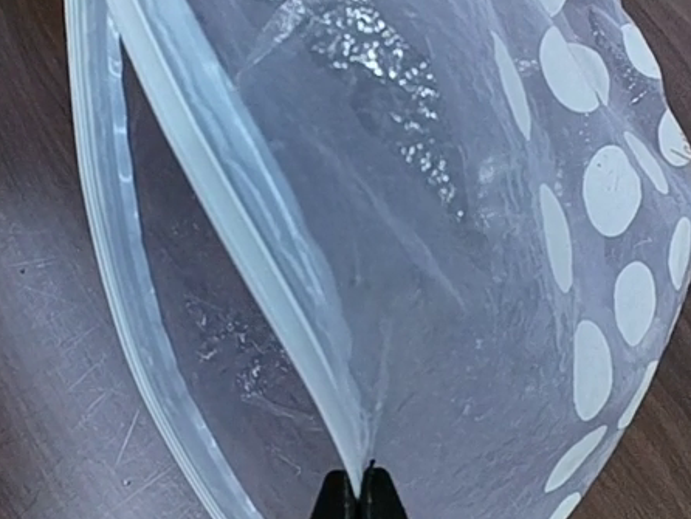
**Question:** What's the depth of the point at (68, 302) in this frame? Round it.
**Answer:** The depth is 27 cm.

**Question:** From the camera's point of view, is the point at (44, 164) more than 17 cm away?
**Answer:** Yes

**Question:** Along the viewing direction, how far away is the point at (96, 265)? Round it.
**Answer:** About 27 cm.

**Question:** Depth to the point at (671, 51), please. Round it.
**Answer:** Approximately 30 cm.

